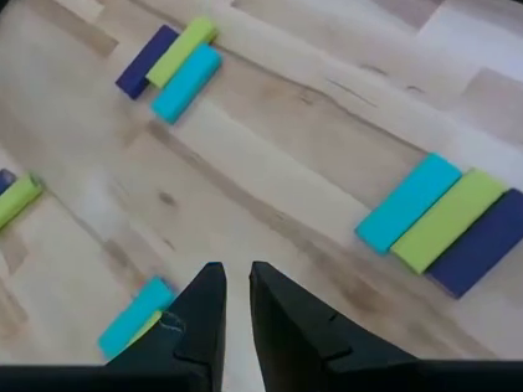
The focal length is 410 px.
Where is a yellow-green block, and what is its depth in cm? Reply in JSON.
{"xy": [477, 190], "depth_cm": 25.9}
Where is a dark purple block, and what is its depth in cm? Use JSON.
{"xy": [132, 82], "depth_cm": 38.7}
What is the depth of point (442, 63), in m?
0.299
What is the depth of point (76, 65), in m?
0.441
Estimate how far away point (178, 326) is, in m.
0.069
